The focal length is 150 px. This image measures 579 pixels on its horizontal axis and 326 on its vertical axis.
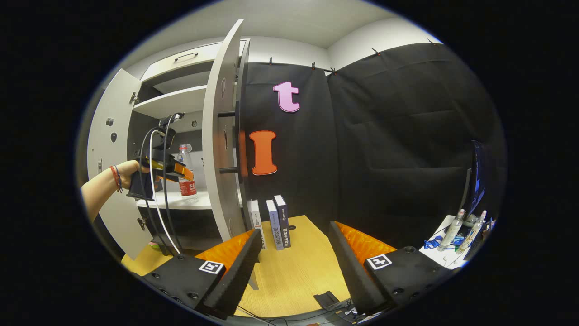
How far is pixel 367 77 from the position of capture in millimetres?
648

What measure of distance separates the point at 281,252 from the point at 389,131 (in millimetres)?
930

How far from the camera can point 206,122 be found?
158mm

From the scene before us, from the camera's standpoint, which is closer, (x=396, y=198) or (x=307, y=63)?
(x=396, y=198)

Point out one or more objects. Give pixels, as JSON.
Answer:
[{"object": "table", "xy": [294, 276]}]

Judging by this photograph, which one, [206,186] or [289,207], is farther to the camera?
[289,207]

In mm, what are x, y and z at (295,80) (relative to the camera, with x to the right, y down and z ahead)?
(32, -678, 843)

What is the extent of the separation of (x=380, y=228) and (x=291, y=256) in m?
0.66

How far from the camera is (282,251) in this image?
578 millimetres

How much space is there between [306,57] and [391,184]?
4.127 feet

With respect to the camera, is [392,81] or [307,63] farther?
[307,63]

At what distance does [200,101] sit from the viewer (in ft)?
1.46

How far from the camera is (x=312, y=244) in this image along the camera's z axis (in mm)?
635

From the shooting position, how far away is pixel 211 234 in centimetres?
49.0

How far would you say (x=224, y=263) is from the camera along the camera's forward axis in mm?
71

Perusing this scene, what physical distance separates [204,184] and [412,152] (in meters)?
1.11

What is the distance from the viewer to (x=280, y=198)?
2.143 ft

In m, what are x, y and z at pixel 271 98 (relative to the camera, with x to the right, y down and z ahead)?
(-0.122, -0.484, 0.808)
